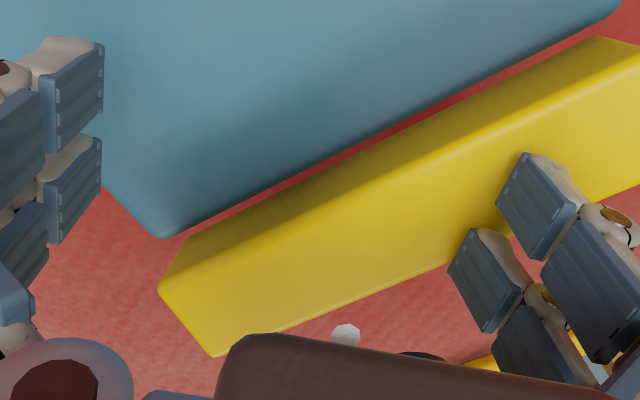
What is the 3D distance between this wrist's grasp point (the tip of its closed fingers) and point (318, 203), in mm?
20

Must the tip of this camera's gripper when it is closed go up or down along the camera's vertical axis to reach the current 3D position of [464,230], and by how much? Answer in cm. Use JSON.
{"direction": "down", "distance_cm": 1.9}

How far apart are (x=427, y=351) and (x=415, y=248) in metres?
0.236

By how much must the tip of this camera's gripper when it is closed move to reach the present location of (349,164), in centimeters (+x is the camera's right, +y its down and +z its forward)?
(1.5, -0.5, 3.5)

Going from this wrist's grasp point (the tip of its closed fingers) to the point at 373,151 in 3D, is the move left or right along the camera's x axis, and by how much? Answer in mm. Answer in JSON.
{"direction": "right", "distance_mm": 24}

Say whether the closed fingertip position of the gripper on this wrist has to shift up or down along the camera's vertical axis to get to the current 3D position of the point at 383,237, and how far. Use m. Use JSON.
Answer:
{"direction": "down", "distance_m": 0.021}

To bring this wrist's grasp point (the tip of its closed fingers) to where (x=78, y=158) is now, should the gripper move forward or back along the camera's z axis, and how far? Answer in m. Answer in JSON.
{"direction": "back", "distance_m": 0.018}

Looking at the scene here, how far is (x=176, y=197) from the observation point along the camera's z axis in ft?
0.643

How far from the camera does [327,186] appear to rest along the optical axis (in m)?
0.176

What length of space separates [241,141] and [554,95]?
10.6 cm

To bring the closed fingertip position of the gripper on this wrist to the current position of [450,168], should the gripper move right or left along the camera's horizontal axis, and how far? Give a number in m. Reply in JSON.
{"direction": "right", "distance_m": 0.044}

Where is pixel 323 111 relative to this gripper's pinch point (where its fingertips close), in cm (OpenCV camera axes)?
(0.5, -2.3, 2.7)

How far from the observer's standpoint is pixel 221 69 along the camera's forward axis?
0.167 metres

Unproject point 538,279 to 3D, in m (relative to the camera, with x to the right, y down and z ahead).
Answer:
(0.149, 0.054, 0.335)

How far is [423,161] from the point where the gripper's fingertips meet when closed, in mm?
37

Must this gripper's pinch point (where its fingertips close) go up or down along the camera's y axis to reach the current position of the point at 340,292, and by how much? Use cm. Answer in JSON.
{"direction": "down", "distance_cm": 4.2}

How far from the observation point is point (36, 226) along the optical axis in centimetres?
11.1

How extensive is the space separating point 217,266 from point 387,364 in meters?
0.147

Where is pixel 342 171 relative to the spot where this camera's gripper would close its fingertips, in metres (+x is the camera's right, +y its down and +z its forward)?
(0.012, -0.002, 0.032)

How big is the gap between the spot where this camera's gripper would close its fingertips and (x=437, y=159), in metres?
0.041
